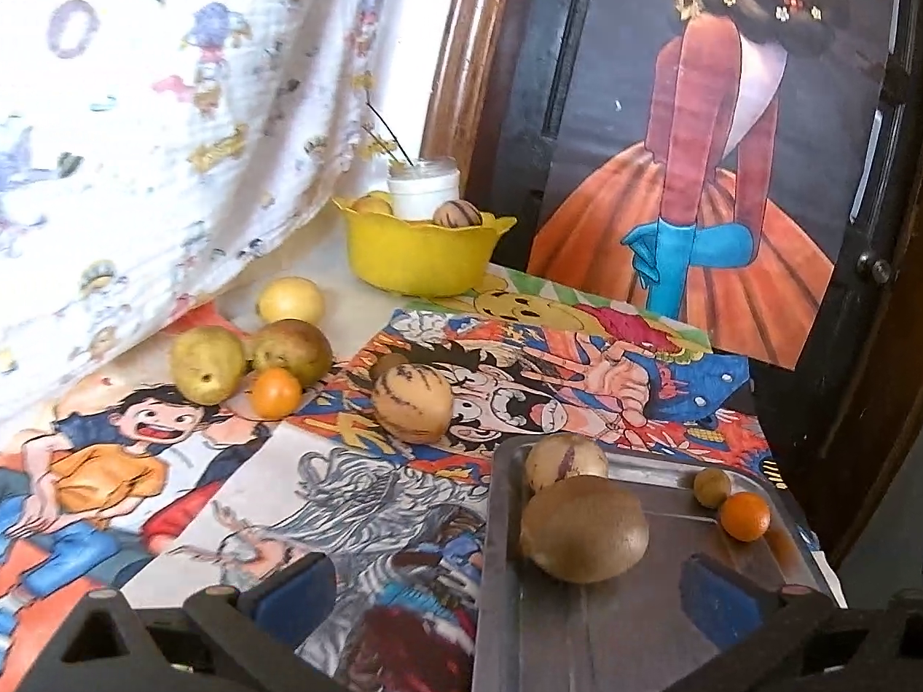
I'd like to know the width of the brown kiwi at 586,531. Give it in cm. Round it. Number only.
7

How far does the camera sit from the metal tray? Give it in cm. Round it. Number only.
24

